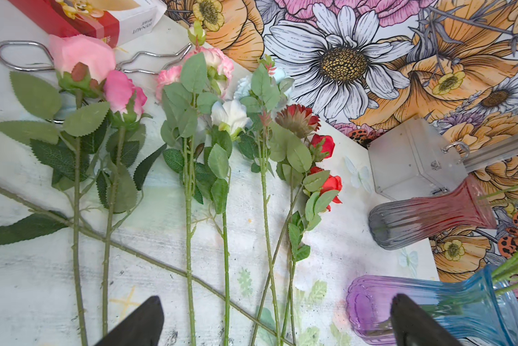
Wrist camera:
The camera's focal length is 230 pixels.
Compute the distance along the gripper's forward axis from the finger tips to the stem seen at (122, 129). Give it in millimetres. Still 218 millimetres.
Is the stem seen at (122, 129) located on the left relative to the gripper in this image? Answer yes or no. Yes.
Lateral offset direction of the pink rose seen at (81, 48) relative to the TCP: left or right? Left, no doubt.
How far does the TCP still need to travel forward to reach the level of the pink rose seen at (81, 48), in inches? 8.9 inches along the approach axis.
